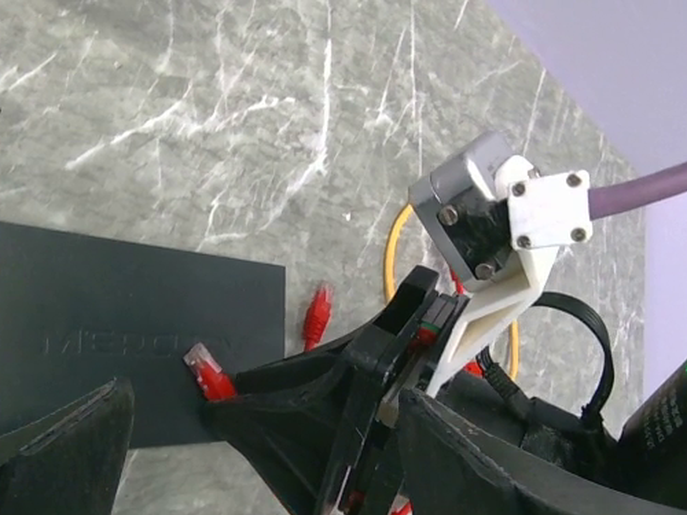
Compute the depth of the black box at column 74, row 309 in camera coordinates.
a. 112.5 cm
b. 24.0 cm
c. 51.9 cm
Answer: b
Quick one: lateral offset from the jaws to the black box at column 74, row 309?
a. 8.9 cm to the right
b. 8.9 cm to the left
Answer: b
